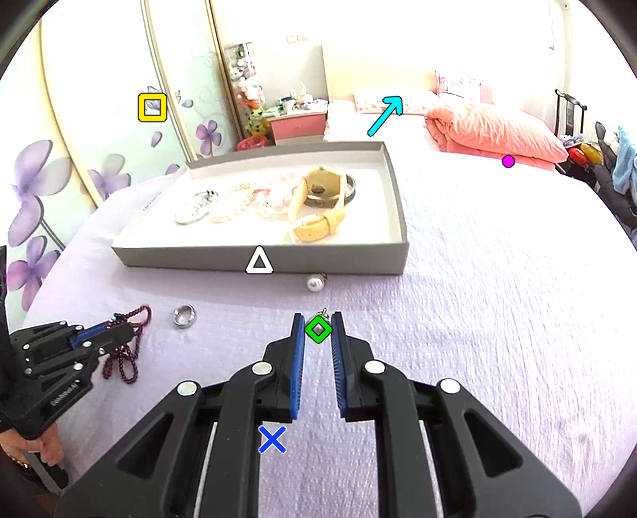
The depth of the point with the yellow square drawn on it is 97.8cm.
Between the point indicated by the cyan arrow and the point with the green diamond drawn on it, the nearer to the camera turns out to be the point with the green diamond drawn on it.
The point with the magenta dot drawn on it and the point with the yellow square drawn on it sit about 188.8cm from each other.
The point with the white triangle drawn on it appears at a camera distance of 19.3cm.
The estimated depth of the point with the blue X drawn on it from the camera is 11.7cm.
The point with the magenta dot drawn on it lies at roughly 79.0cm from the camera.
